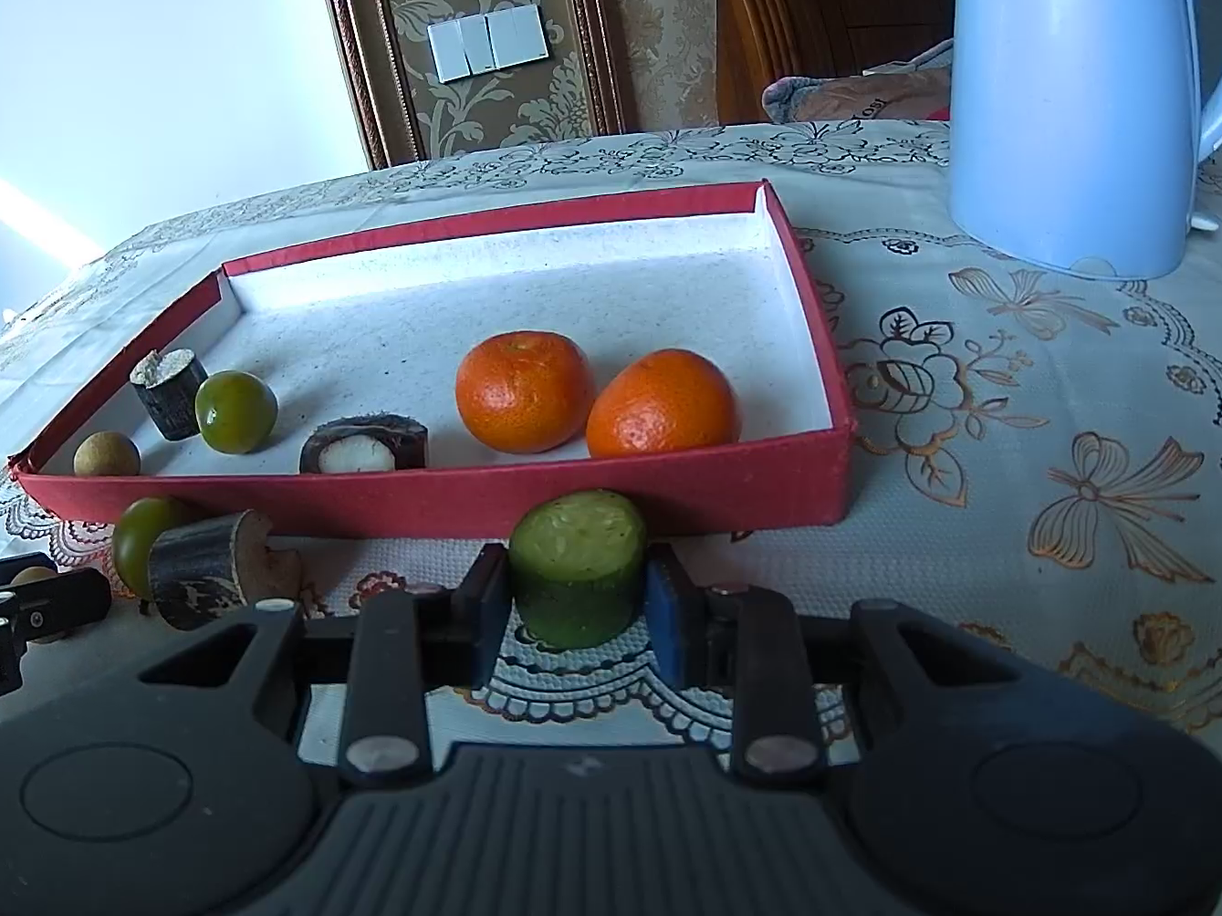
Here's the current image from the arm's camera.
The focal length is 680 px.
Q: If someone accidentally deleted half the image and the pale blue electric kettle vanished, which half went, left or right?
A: right
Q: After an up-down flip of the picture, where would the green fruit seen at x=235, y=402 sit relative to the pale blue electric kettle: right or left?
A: left
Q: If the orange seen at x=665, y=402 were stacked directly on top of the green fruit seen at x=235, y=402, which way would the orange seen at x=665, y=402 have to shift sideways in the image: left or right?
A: left
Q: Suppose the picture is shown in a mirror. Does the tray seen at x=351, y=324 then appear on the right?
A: yes
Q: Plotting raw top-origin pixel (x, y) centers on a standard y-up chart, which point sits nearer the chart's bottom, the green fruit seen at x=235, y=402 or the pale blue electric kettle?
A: the pale blue electric kettle
